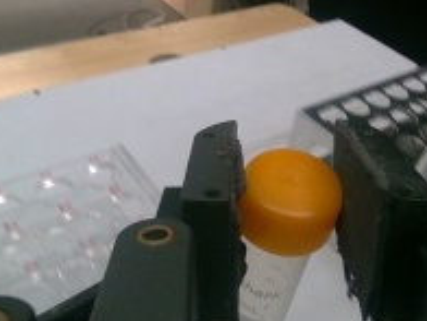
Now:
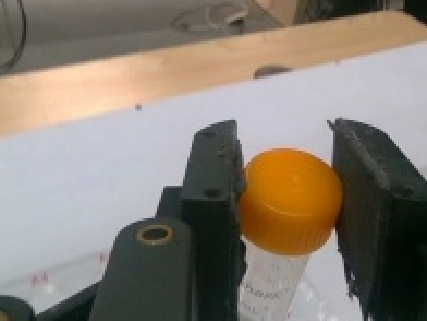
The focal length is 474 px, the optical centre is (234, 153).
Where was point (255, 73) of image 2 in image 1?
[149, 60]
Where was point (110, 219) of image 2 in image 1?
[9, 185]
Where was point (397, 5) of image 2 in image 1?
[303, 5]
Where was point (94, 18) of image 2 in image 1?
[7, 29]
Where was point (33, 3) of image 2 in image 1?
out of view
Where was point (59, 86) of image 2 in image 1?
out of view
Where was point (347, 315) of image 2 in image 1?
hidden
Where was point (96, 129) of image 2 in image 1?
out of view
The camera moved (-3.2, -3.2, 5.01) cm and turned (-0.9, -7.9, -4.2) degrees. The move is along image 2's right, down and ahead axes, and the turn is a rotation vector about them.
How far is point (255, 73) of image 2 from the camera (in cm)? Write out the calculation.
In image 1: (149, 60)
Lens distortion: small
Without the rotation = (149, 60) rotated by (0.9, 7.9, 4.2) degrees = (222, 50)
Disparity in x = 222 − 255 = -33 px
Pixels from centre = 222 − 234 = -12 px
Depth = (focal length × move right − pixels from centre × move ahead) / disparity = (474 × (-3.2) − (-12) × 5.01) / (-33) = (-1516.8 − (-60.12)) / (-33) = -1456.68 / (-33) = 44.1 cm
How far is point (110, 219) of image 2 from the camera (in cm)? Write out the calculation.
In image 1: (9, 185)
Lens distortion: small
Without the rotation = (9, 185) rotated by (0.9, 7.9, 4.2) degrees = (83, 163)
Disparity in y = 163 − 219 = -56 px
Pixels from centre = 163 − 153 = 10 px
Depth = (focal length × move down − pixels from centre × move ahead) / disparity = (474 × (-3.2) − 10 × 5.01) / (-56) = (-1516.8 − 50.1) / (-56) = -1566.9 / (-56) = 28.0 cm
